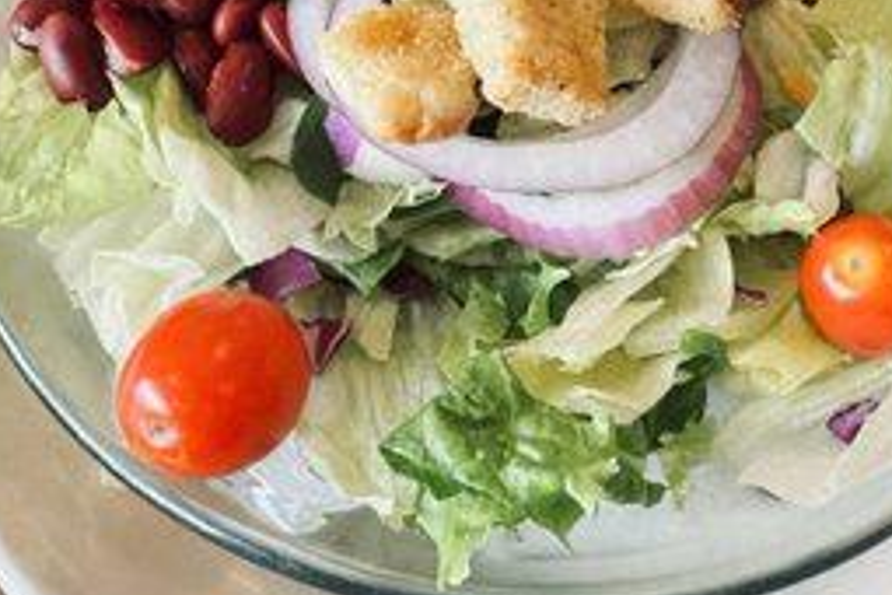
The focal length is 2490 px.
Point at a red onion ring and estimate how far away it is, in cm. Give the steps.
Location: (634, 201)
Endpoints: (508, 236), (753, 141)
Apparent size = sqrt((753 - 508)^2 + (236 - 141)^2) = 263 px
Physical size: about 4.8 cm
Depth = focal length * physical size / apparent size = 2490 * 4.8 / 263 = 45.4 cm
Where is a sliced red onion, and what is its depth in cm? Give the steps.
Location: (603, 138)
Endpoints: (404, 162), (736, 82)
Apparent size = sqrt((736 - 404)^2 + (162 - 82)^2) = 342 px
Physical size: about 6.3 cm
Depth = focal length * physical size / apparent size = 2490 * 6.3 / 342 = 45.9 cm
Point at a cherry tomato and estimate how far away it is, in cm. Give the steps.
Location: (211, 383)
Endpoints: (131, 449), (295, 323)
Apparent size = sqrt((295 - 131)^2 + (449 - 323)^2) = 207 px
Physical size: about 3.6 cm
Depth = focal length * physical size / apparent size = 2490 * 3.6 / 207 = 43.3 cm
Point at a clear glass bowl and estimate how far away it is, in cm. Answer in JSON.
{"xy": [613, 537], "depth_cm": 46.1}
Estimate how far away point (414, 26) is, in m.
0.454
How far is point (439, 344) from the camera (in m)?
0.480
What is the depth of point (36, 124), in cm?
47.2
